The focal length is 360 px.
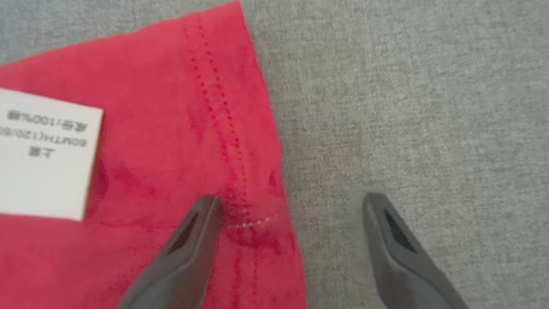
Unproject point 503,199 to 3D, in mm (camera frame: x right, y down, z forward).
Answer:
(63, 12, 93)

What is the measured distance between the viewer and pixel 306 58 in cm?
11.0

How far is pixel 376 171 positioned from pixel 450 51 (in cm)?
4.3

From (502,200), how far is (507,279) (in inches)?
0.85

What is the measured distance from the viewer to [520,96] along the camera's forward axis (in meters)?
0.099

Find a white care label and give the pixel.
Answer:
(34, 153)

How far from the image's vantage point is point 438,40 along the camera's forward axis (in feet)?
0.350

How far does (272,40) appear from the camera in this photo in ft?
0.371

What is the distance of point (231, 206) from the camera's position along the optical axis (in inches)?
4.20

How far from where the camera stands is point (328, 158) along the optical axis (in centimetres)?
10.1

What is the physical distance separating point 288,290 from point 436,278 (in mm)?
41

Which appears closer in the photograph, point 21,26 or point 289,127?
point 289,127

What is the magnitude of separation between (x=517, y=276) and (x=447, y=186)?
0.030 metres

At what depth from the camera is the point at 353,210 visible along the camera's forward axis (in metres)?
0.097

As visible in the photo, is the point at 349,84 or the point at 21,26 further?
the point at 21,26

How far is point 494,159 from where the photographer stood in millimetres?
96

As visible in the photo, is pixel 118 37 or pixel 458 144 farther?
pixel 118 37

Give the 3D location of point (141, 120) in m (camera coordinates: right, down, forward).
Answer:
(-0.040, -0.010, 0.115)
